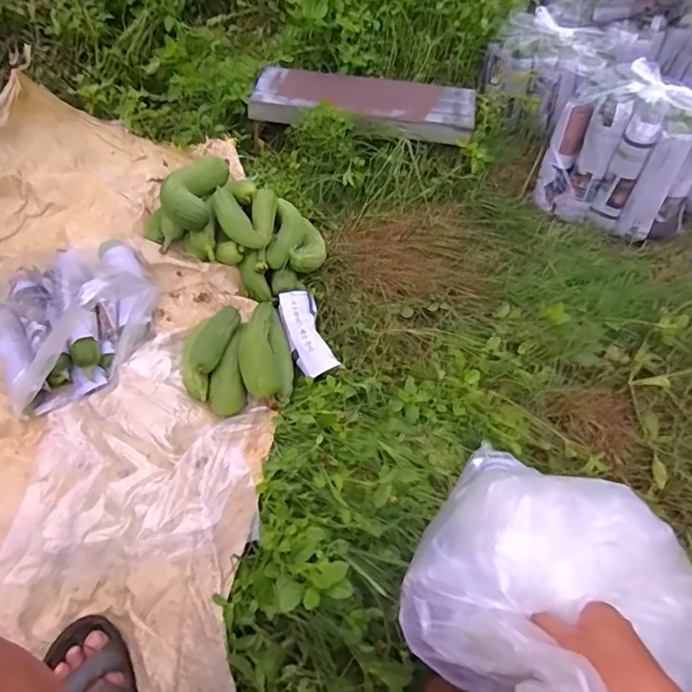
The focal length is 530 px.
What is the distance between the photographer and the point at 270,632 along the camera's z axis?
2.254ft

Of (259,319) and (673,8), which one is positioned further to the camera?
(673,8)

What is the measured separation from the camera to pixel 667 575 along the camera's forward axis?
55.1cm

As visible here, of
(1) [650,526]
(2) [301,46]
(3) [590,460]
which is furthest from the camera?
(2) [301,46]

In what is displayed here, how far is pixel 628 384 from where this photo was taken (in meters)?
0.94

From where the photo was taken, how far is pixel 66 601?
0.72 meters

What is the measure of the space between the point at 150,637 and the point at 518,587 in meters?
0.48

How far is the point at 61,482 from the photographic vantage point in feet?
2.62

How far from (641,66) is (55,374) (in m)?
1.21

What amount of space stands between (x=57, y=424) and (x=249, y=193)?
21.53 inches

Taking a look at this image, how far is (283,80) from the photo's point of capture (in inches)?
47.16

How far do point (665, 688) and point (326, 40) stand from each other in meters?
1.30

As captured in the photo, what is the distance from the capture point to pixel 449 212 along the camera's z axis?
3.825ft

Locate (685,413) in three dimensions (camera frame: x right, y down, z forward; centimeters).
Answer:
(55.6, 10.8, 93.4)

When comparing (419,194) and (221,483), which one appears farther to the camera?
(419,194)

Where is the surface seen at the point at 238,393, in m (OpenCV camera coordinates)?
(-0.184, 0.078, 0.884)

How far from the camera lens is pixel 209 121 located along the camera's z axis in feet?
3.96

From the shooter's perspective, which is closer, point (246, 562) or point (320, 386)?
point (246, 562)

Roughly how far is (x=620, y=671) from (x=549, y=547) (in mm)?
115

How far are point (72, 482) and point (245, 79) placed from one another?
926 mm

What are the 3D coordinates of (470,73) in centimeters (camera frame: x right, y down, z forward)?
(31.1, -69.1, 132.6)

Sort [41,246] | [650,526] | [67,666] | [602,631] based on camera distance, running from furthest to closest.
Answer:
[41,246] → [67,666] → [650,526] → [602,631]

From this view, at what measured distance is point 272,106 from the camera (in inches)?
45.27
